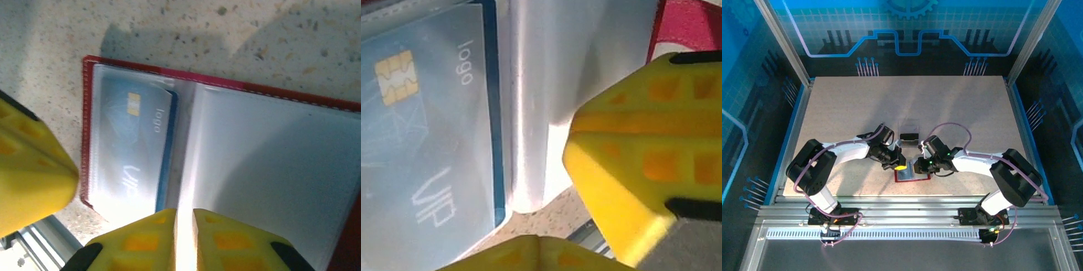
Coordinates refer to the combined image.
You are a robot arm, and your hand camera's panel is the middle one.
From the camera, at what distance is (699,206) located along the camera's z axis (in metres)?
0.102

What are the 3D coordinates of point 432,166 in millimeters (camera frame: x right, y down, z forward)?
(-28, 8, 109)

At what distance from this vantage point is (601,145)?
0.120 meters

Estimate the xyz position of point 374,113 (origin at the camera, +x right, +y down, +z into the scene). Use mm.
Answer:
(-35, -5, 88)

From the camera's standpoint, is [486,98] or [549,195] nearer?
[486,98]

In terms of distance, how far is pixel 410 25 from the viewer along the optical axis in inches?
3.35

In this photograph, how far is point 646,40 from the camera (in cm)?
15.6

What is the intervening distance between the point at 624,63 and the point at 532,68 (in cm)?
4.9

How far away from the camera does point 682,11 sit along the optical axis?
6.51 inches

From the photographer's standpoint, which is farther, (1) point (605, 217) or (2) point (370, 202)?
(1) point (605, 217)

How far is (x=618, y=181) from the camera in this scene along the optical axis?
4.39 inches

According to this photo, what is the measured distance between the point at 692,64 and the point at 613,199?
5.0 centimetres

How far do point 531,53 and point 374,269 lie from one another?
0.230ft

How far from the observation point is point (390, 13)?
0.080 meters

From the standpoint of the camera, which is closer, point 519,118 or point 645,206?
point 645,206

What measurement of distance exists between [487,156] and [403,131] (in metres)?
0.033

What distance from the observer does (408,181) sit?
10.6 cm
